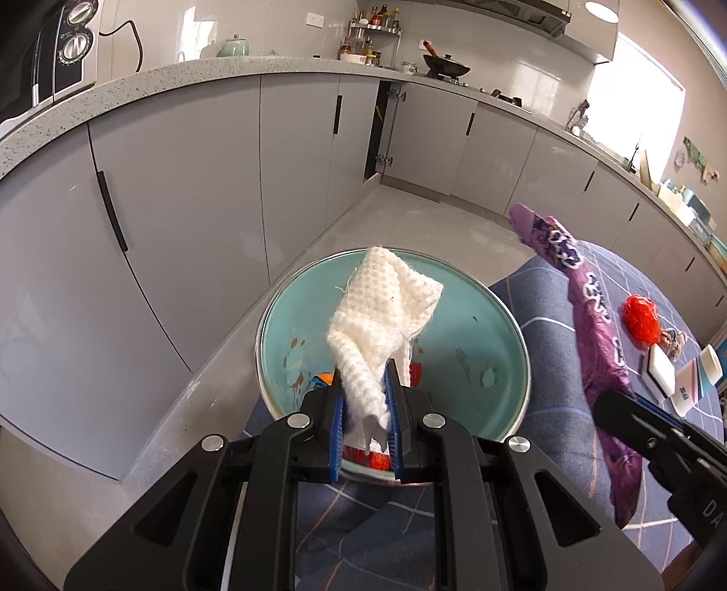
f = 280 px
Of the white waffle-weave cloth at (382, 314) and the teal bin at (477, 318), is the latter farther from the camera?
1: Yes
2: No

1: Yes

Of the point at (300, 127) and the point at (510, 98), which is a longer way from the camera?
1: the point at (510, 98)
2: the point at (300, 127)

1: the point at (510, 98)

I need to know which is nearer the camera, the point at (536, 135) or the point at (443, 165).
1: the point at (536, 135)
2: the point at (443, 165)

1: the point at (536, 135)

